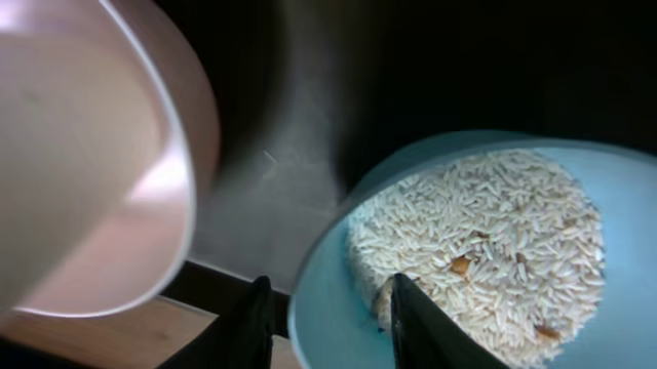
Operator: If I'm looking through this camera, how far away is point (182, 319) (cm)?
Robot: 17.9 cm.
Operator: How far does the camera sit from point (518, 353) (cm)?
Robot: 13.6 cm.
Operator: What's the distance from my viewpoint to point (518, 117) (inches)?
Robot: 4.5 in.
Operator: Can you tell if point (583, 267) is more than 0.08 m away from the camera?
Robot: Yes.
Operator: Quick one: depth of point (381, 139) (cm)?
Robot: 12.3 cm.
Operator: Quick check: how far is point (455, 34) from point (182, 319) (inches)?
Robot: 7.3 in.
